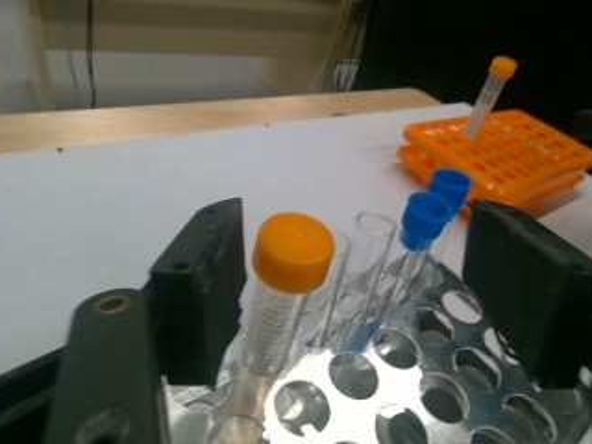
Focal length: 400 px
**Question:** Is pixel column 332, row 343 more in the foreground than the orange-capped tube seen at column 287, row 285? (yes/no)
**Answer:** no

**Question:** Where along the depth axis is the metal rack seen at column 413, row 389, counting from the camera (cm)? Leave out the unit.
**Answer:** 14.2

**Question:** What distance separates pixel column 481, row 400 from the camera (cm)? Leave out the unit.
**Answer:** 14.4

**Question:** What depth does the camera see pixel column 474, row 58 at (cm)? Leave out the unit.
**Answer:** 125.2

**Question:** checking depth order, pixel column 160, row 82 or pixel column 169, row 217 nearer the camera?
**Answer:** pixel column 169, row 217

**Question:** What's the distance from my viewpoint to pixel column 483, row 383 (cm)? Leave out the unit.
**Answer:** 15.0

